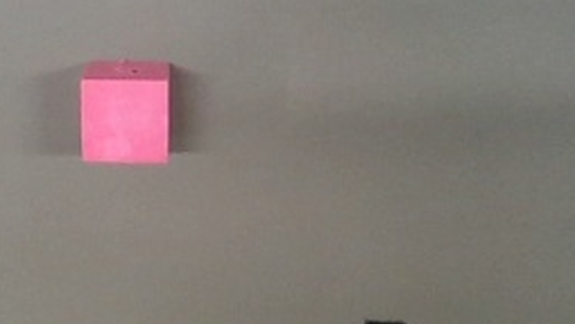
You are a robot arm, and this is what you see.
A grasp on the pinkish-red block requires a jaw opening of about 0.059 m.
